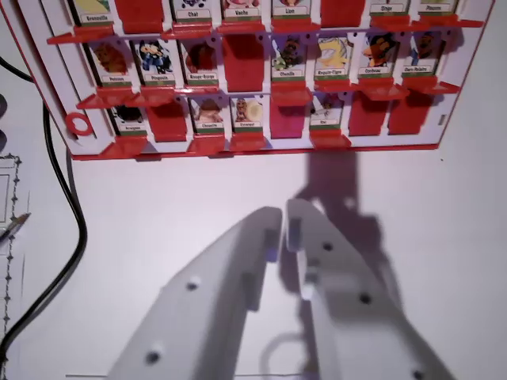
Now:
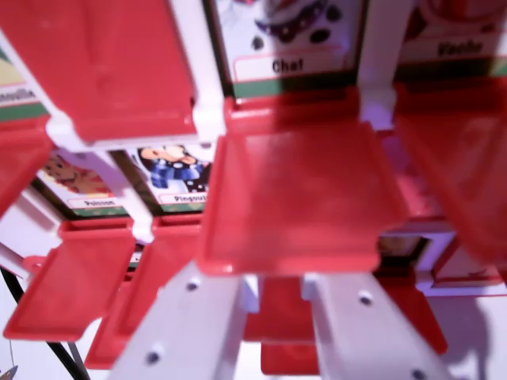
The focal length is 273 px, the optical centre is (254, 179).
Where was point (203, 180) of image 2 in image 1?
[164, 66]
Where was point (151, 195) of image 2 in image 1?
[141, 74]
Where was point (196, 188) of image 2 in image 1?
[161, 71]
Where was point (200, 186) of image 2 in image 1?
[163, 70]
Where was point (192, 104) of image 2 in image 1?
[162, 21]
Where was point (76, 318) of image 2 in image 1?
[108, 105]
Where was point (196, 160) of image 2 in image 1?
[162, 54]
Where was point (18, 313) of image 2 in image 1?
[81, 103]
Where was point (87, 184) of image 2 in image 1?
[114, 65]
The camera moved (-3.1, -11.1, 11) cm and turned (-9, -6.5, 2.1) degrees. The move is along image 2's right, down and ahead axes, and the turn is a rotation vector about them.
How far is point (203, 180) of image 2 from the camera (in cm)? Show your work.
Same point in image 1: (164, 66)
Lens distortion: small
Without the rotation = (164, 66) rotated by (9, 6.5, -2.1) degrees = (187, 20)
Shift in y = 20 - 180 = -160 px
Pixels from centre = 20 - 179 = -159 px
Depth = (focal length · move down - pixels from centre · move ahead) / shift = (273 · (-11.1) - (-159) · 11) / (-160) = (-3030.3 - (-1749)) / (-160) = -1281.3 / (-160) = 8.0 cm
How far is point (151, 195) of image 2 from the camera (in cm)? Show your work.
Same point in image 1: (141, 74)
Lens distortion: small
Without the rotation = (141, 74) rotated by (9, 6.5, -2.1) degrees = (164, 31)
Shift in y = 31 - 195 = -164 px
Pixels from centre = 31 - 179 = -148 px
Depth = (focal length · move down - pixels from centre · move ahead) / shift = (273 · (-11.1) - (-148) · 11) / (-164) = (-3030.3 - (-1628)) / (-164) = -1402.3 / (-164) = 8.6 cm
